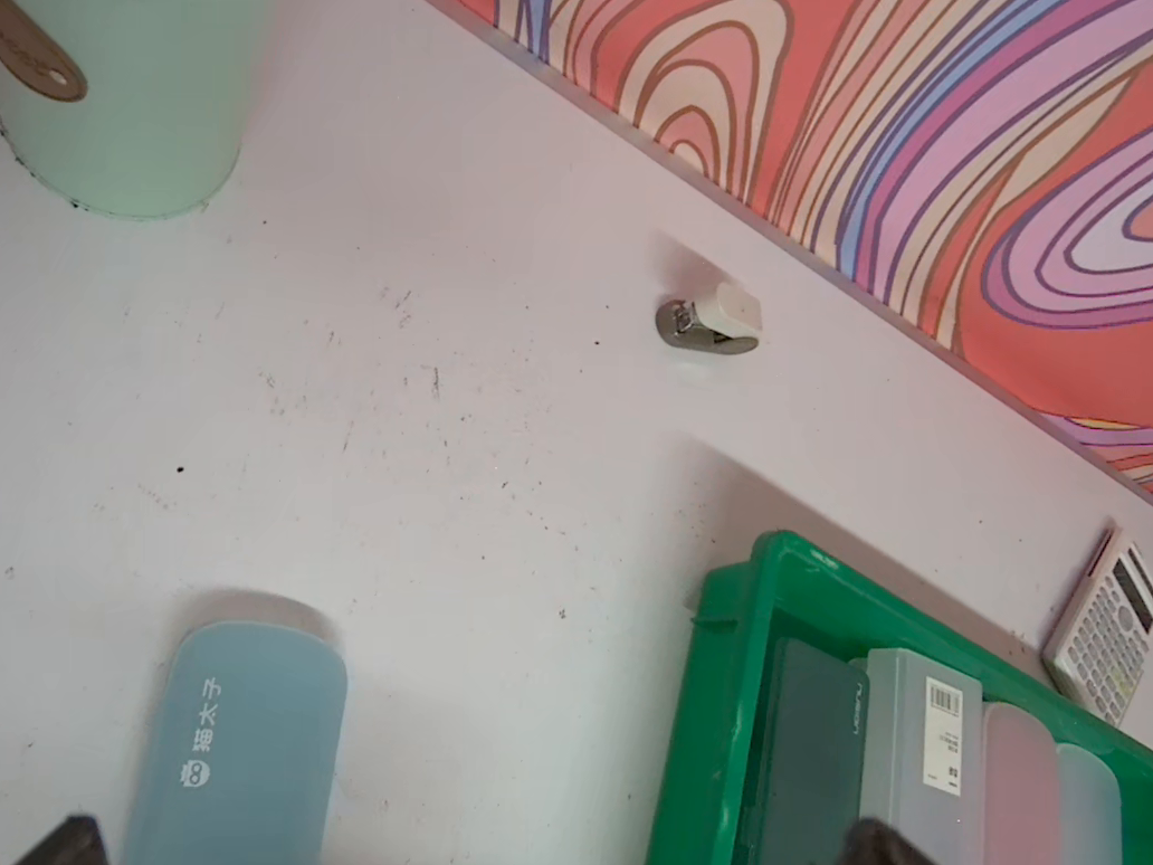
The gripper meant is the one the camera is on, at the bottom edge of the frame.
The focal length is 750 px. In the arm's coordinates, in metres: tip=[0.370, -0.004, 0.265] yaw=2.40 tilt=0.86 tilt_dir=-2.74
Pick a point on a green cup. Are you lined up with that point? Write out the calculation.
Green cup: at (123, 22)
Spot straight below the gripper: (208, 736)
Gap right in the picture: about -0.060 m
Gap up in the picture: about 0.206 m
Picture right, in the arm's axes = (cos(yaw), sin(yaw)) = (cos(2.40), sin(2.40)) = (-0.737, 0.675)
Picture up, in the arm's axes = (-sin(yaw), cos(yaw)) = (-0.675, -0.737)
Move = gap right * picture right + gap up * picture up = -0.060 * (-0.737, 0.675) + 0.206 * (-0.675, -0.737) = (-0.095, -0.192) m
Target = tip + move = (0.370, -0.004) + (-0.095, -0.192) = (0.275, -0.196) m
Length of the move = sqrt((-0.095)^2 + (-0.192)^2) = 0.214 m
Lined up (within 0.02 m)? 0.214 >= 0.02, so no
